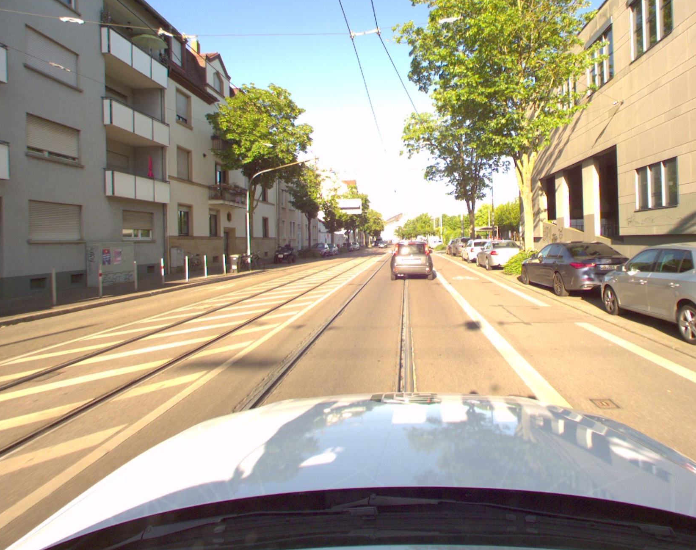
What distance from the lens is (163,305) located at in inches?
471

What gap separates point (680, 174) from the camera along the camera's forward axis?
1212cm

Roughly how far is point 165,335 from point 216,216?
70.2 ft

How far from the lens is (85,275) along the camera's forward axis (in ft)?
55.2

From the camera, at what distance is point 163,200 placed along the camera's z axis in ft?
68.8

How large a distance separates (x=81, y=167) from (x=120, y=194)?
1796mm

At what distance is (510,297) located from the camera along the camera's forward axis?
410 inches

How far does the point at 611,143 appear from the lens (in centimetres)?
1635

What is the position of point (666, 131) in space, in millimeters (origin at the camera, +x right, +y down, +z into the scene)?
(11131, -4903, 12651)

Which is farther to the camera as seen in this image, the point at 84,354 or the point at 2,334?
the point at 2,334

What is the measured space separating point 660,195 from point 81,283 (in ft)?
70.6

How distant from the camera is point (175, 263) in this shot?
72.9 ft

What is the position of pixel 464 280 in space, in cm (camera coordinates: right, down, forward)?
(433, 21, 1471)

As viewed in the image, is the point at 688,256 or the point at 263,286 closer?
the point at 688,256

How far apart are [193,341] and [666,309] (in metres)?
7.65

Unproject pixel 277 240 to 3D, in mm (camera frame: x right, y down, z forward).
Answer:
(-6311, -3320, 39639)

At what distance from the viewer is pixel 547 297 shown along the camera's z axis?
10395 mm

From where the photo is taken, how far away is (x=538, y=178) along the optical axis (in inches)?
1034

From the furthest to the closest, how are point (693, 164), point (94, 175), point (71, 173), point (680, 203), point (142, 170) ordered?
point (142, 170) > point (94, 175) > point (71, 173) > point (680, 203) > point (693, 164)

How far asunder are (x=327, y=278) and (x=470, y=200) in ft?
57.1

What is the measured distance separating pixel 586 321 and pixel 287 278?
12900mm

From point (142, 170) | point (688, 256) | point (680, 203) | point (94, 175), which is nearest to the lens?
point (688, 256)

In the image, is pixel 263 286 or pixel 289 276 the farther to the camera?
pixel 289 276
